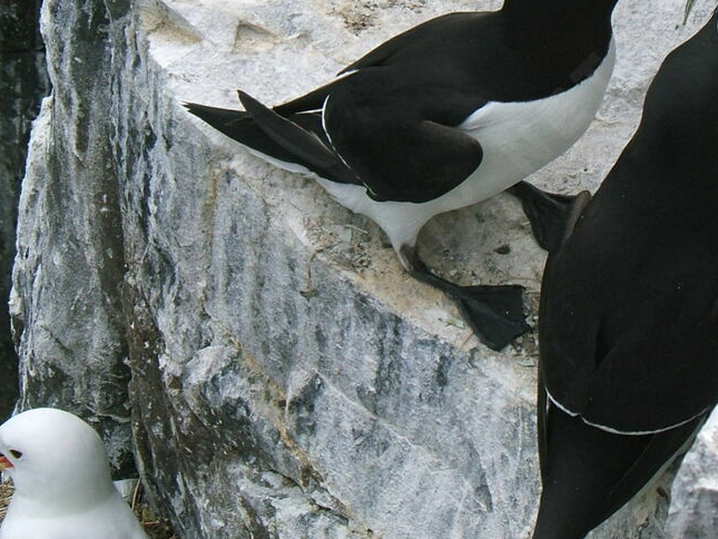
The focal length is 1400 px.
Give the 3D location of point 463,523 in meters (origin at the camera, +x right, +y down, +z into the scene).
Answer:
(0.22, 0.55, 3.00)

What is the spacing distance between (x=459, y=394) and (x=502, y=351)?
137 mm

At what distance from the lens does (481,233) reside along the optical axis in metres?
3.31

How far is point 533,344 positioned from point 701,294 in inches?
19.5

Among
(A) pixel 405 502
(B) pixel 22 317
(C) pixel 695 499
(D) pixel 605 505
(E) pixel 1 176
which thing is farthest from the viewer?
(E) pixel 1 176

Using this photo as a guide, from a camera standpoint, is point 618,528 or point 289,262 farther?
point 289,262

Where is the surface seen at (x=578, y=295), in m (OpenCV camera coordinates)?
(0.41, 0.05, 2.63)

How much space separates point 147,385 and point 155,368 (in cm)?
12

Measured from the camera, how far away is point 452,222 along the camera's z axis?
131 inches

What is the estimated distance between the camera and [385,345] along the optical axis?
313 centimetres

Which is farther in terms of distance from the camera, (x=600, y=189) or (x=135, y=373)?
(x=135, y=373)

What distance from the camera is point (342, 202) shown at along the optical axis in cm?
327

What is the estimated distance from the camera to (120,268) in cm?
420

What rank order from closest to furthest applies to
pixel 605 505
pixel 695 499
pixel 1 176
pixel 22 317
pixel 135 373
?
pixel 695 499, pixel 605 505, pixel 135 373, pixel 22 317, pixel 1 176

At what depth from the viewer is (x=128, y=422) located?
468 cm

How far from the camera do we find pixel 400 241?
10.3 feet

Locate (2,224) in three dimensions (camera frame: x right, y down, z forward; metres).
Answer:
(-1.76, -0.22, 7.01)

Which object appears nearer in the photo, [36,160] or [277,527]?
[277,527]

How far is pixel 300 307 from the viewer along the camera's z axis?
10.9ft

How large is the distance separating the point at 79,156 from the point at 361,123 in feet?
4.70

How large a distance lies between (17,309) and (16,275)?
0.14 metres

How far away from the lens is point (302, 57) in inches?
142

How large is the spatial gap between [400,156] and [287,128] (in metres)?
0.33
